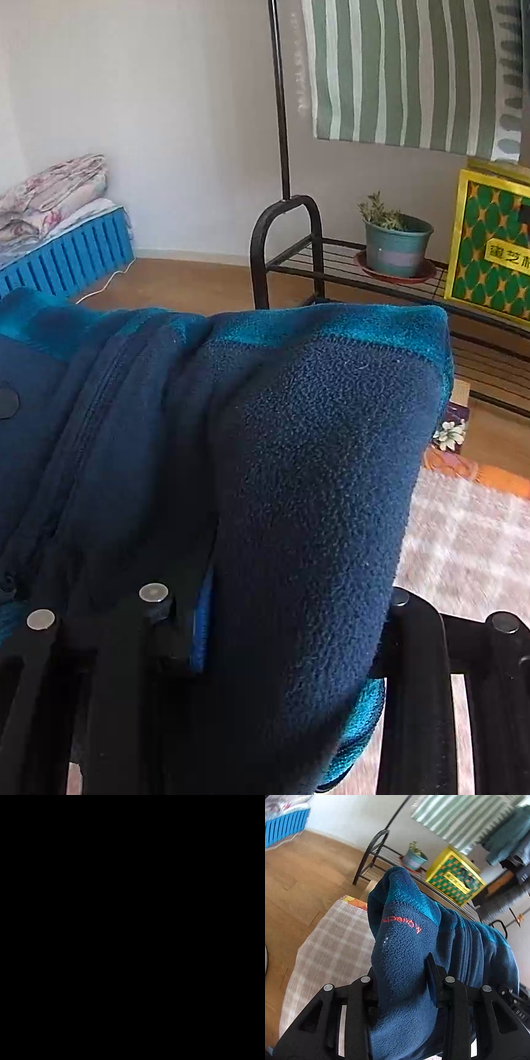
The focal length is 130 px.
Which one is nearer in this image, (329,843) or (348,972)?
(348,972)

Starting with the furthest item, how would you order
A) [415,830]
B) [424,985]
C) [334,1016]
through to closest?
[415,830] → [424,985] → [334,1016]

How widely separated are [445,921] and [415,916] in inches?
2.56

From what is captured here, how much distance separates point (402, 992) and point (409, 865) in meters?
0.770

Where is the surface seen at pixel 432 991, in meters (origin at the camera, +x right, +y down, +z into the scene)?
(0.023, 0.042, 0.074)

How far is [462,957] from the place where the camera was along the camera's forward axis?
0.415ft

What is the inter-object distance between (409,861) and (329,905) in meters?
0.535

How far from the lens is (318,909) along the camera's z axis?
55.2cm

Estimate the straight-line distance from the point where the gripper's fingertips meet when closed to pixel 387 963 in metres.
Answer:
0.056

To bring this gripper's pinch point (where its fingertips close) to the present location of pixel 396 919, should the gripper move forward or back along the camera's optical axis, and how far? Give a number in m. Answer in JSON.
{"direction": "back", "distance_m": 0.038}

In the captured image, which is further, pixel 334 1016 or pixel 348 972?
pixel 348 972

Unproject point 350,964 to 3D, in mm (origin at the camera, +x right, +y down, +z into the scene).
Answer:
(-85, 67, 211)

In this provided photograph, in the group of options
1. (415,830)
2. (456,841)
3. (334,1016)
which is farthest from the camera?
(415,830)

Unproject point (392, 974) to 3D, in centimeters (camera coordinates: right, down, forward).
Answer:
(-0.3, 3.0, 7.6)

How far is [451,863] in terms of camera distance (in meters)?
0.621

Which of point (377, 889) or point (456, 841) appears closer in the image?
point (377, 889)

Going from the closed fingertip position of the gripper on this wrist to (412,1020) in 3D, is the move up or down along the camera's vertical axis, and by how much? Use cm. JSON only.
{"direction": "down", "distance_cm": 3.1}

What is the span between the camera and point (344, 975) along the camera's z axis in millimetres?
194

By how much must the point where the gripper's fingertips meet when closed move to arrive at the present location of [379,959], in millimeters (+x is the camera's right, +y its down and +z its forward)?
(-21, -11, -51)

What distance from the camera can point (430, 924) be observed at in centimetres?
11.5

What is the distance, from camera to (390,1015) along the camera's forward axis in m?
0.064

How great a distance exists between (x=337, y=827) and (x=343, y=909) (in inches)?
47.62

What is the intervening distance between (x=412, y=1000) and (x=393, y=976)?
2.1 cm

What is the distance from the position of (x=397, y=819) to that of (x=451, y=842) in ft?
1.620

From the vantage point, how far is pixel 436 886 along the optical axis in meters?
0.742

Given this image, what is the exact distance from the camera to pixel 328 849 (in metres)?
0.837

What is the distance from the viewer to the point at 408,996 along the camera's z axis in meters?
0.073
